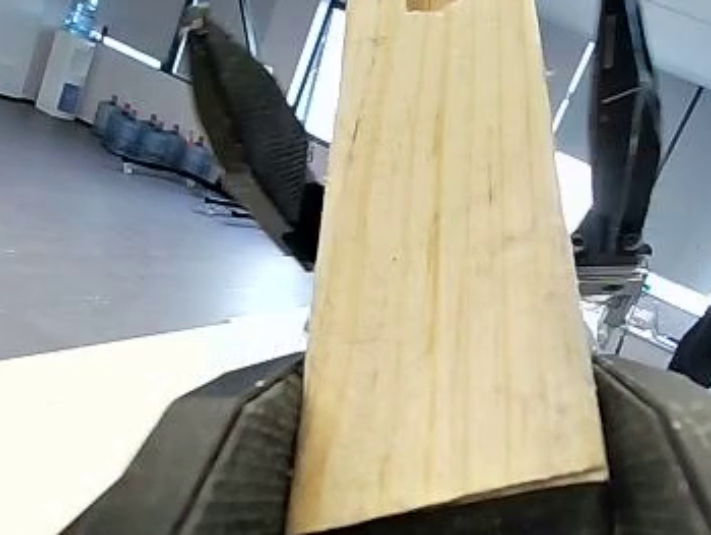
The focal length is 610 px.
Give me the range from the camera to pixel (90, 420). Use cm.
63.2 centimeters
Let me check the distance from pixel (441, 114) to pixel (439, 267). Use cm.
3.1 centimeters
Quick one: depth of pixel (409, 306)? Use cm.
8.9 centimeters
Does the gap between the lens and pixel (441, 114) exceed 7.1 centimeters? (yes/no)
Yes
